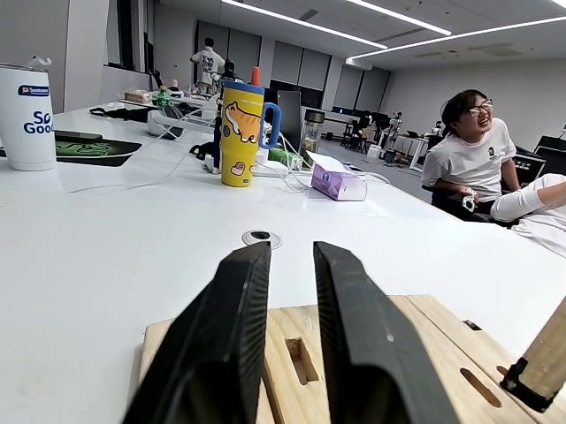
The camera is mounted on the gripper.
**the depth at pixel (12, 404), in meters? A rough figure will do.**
Maybe 0.15 m.

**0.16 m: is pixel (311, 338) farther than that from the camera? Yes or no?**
yes

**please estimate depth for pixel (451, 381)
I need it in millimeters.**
Close to 191 mm.

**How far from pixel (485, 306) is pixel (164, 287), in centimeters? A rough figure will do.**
Somewhere around 37 cm.

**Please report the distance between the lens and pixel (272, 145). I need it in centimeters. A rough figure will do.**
Maybe 62 cm.

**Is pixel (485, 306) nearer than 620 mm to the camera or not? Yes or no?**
yes

